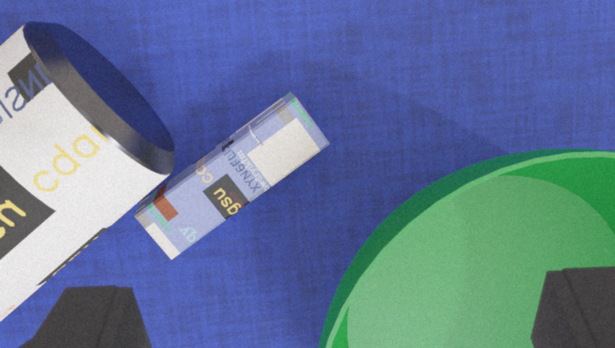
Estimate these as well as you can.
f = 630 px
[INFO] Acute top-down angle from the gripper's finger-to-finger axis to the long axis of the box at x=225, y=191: 33 degrees
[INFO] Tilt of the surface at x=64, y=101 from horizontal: 11 degrees
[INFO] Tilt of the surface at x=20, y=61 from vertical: 49 degrees
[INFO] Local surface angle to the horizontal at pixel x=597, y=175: 66 degrees
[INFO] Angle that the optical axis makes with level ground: 75 degrees
